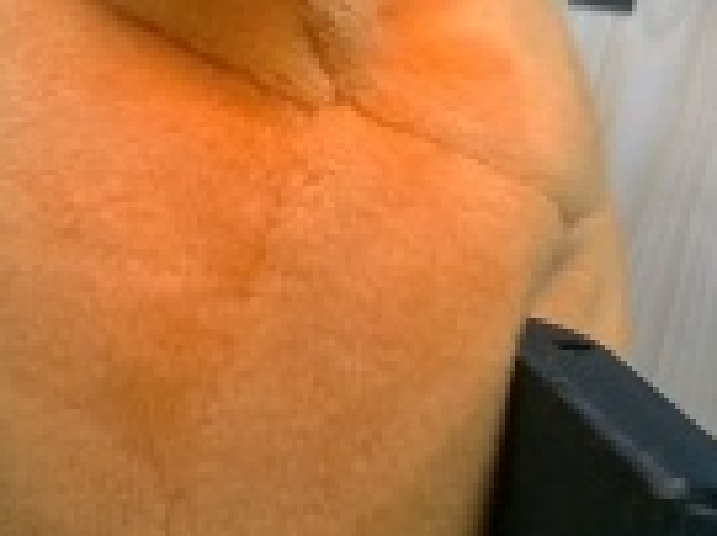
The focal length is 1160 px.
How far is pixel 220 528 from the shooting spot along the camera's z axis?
8.0 centimetres

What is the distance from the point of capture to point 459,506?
0.090 metres

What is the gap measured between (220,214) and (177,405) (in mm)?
14

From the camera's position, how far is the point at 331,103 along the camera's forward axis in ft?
0.289

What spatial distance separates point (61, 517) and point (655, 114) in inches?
12.61

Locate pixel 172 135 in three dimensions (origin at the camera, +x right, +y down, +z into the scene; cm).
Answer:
(-1.4, -1.0, 8.4)

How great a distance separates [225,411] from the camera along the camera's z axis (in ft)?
0.266

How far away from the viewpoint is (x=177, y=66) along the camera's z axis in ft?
0.284

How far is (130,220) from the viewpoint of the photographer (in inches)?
3.23

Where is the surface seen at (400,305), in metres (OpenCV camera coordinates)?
(0.003, 0.003, 0.087)

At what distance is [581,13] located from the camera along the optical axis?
429mm

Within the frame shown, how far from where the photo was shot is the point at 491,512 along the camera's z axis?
0.094 metres

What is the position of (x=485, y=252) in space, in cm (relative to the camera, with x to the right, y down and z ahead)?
(0.9, -0.1, 9.1)

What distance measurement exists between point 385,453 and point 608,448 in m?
0.015

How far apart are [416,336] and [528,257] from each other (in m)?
0.013

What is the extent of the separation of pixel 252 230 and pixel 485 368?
0.84 inches

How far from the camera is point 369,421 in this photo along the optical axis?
85mm
